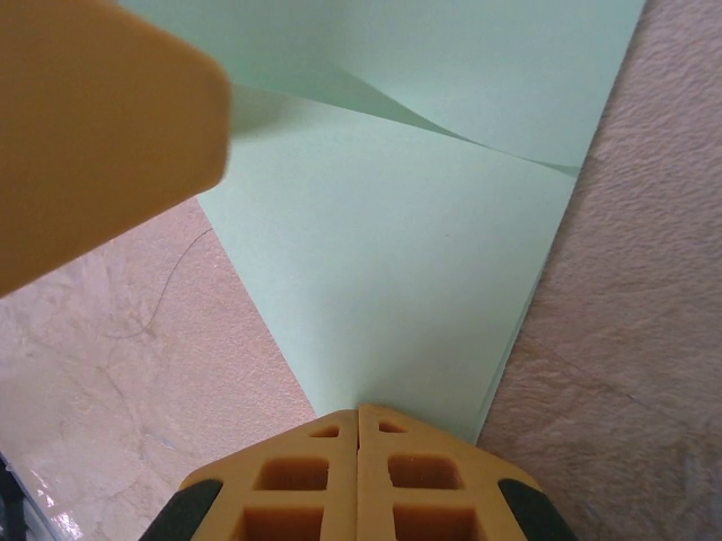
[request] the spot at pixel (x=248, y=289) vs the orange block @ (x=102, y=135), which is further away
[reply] It would be the spot at pixel (x=248, y=289).
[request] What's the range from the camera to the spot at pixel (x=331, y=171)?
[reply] Somewhere near 84 mm.
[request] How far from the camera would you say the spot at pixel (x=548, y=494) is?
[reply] Around 74 mm.
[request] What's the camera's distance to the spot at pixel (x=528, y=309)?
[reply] I'd estimate 69 mm.
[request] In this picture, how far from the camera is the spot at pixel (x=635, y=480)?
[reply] Looks like 65 mm.
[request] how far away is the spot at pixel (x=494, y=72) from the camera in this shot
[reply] About 64 mm from the camera.
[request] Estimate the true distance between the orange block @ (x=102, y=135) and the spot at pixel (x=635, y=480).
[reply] My estimate is 83 mm.
